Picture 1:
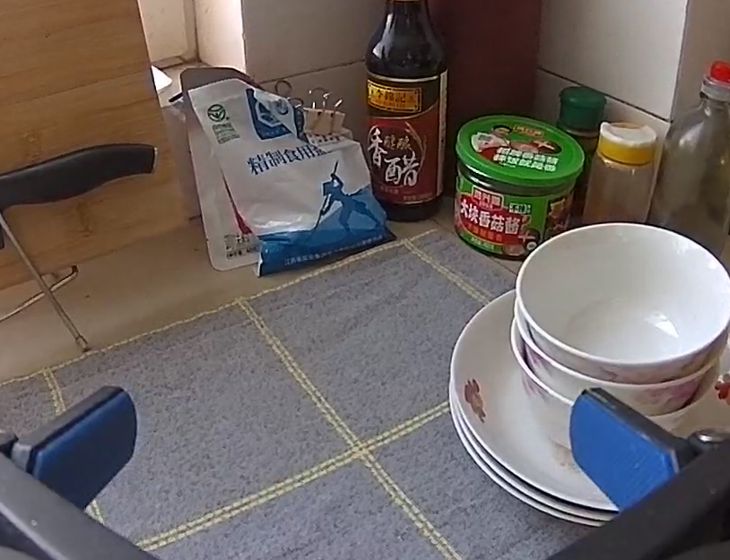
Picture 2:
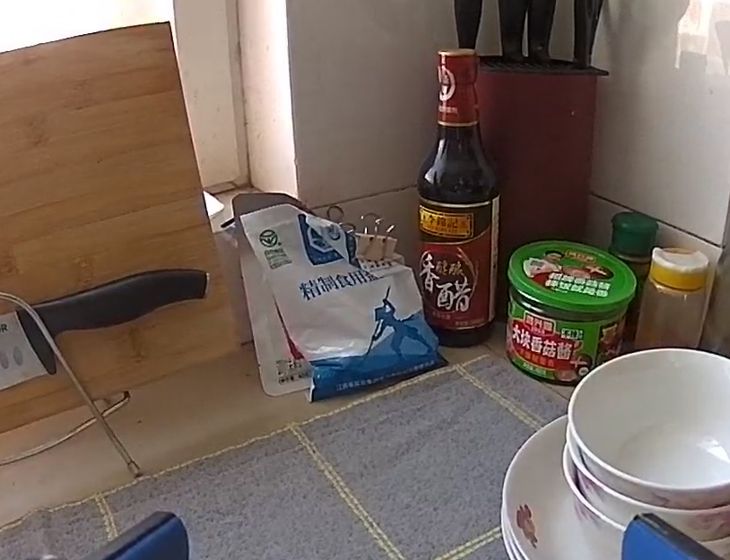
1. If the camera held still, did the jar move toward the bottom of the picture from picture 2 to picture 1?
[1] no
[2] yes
[1]
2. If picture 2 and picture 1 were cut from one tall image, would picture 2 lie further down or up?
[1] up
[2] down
[1]
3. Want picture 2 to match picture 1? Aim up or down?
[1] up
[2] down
[2]
